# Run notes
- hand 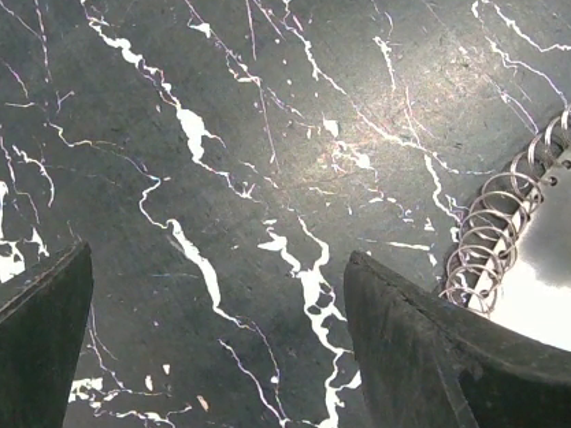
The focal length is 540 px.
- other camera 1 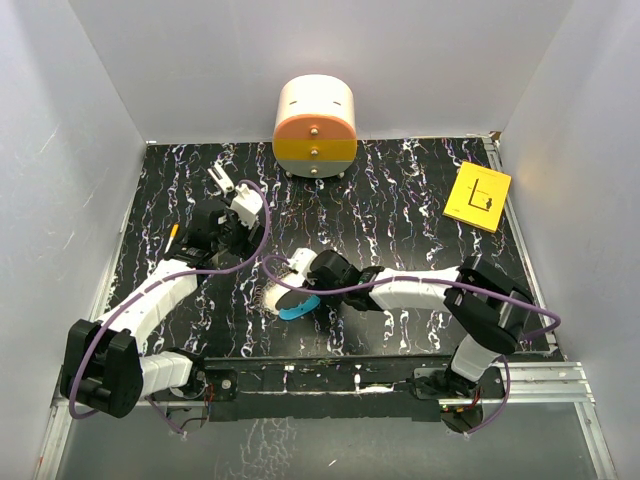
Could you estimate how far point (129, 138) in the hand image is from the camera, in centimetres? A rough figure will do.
27 cm
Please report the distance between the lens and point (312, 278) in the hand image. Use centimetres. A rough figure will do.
26 cm
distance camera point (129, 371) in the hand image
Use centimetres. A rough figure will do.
27 cm
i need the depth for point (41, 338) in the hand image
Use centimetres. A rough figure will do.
11 cm
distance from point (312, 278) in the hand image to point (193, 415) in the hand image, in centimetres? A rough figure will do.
9 cm
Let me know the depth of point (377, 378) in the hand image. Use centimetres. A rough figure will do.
12 cm
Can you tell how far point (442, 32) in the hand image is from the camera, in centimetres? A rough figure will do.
26 cm
